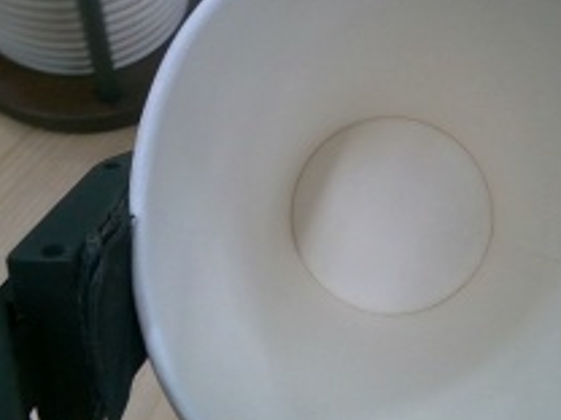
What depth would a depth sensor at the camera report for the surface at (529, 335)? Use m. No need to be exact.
0.09 m
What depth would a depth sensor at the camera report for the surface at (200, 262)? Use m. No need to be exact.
0.09 m
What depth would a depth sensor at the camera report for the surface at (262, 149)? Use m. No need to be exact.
0.11 m
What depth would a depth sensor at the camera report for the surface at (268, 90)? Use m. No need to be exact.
0.10 m
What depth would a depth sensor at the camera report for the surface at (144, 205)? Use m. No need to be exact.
0.08 m
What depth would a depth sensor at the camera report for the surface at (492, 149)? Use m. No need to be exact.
0.12 m
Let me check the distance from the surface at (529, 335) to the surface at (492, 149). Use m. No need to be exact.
0.04 m
